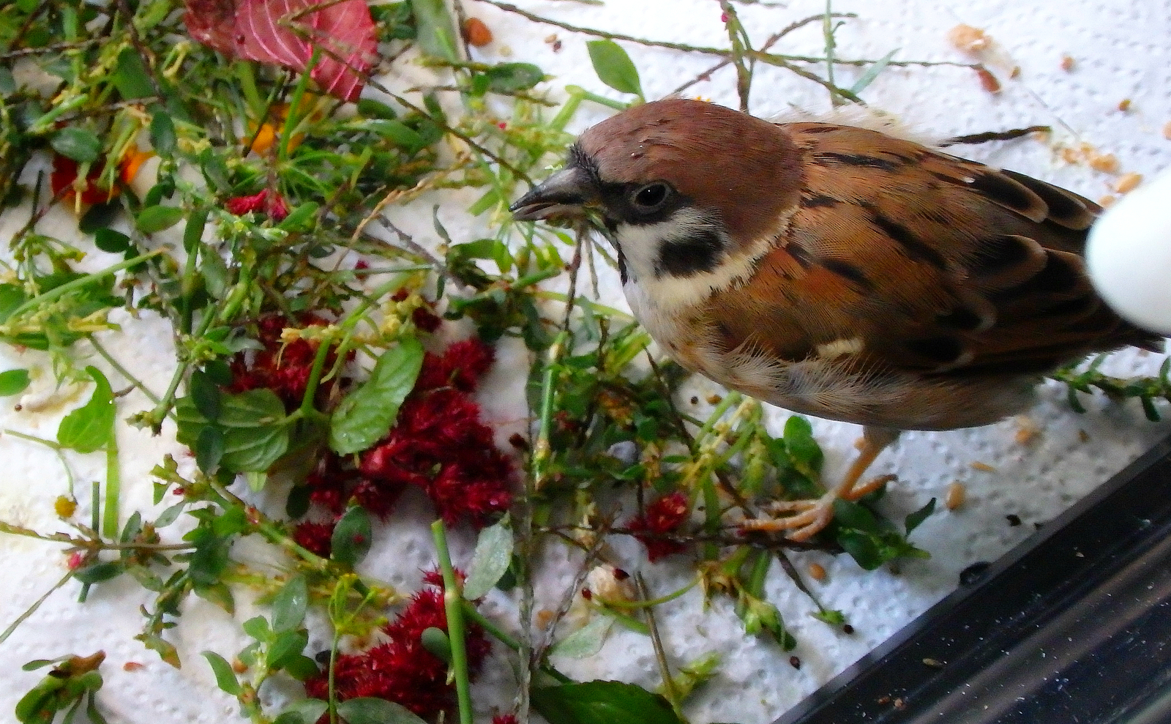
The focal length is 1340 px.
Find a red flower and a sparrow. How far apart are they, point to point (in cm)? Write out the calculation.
Red flower: pixel (404, 661), depth: about 19.6 cm
Sparrow: pixel (840, 272), depth: about 18.1 cm
Offset across the image: about 8.3 cm
Depth offset = 19.6 - 18.1 = 1.5 cm
Total distance = sqrt(offset across the image^2 + depth offset^2) = sqrt(8.3^2 + 1.5^2) = 8.4 cm
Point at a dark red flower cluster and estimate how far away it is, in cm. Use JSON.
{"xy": [427, 450], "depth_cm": 21.0}
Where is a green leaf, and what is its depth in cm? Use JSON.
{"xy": [376, 400], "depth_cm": 21.1}
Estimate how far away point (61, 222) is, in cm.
23.9
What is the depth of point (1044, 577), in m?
0.201
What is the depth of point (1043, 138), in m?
0.246
